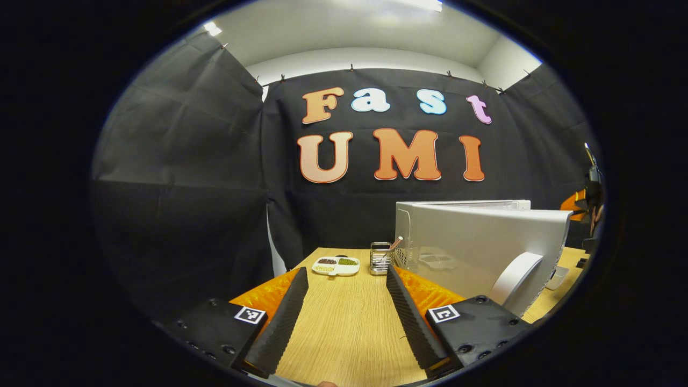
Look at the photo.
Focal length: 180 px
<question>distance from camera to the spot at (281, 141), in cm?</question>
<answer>99.8</answer>
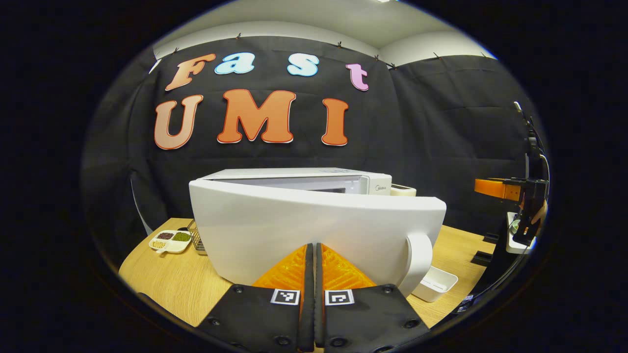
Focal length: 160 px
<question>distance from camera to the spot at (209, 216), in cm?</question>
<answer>18.8</answer>
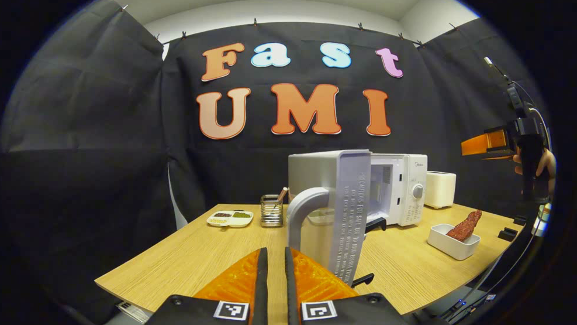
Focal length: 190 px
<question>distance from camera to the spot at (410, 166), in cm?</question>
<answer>47.5</answer>
